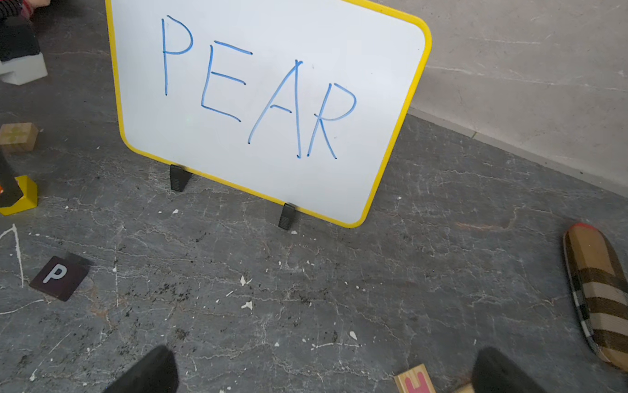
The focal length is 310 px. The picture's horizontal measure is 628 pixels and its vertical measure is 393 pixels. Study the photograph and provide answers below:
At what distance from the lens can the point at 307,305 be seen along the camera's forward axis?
33.0 cm

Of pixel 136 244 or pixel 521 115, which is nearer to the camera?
pixel 136 244

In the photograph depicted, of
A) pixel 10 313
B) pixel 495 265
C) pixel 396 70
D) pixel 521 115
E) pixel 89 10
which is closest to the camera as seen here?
pixel 396 70

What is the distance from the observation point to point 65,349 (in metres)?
0.29

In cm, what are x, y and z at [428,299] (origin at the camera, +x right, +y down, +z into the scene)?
(13.1, 10.9, 34.8)

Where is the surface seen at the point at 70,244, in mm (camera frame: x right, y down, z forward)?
(-250, 45, 334)

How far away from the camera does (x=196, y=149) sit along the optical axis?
13.97 inches

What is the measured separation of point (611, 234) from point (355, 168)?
16.27 inches

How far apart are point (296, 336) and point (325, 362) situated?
0.120 ft

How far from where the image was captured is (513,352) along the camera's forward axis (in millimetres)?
331

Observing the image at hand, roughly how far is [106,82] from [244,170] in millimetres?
264

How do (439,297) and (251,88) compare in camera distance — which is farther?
(439,297)

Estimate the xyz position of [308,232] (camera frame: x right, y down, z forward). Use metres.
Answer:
(-0.005, 0.040, 0.372)

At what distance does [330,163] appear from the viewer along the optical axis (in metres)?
0.32

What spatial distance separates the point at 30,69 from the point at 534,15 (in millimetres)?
545

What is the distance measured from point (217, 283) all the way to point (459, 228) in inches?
11.94

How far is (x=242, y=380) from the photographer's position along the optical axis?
0.29 m

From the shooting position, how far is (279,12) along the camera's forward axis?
264 mm

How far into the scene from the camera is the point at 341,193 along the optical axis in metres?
0.34

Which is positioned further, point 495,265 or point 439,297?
point 495,265

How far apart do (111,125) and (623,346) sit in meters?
0.64

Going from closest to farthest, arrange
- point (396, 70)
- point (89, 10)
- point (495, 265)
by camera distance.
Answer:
point (396, 70) → point (495, 265) → point (89, 10)

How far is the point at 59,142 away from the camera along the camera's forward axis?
392 millimetres
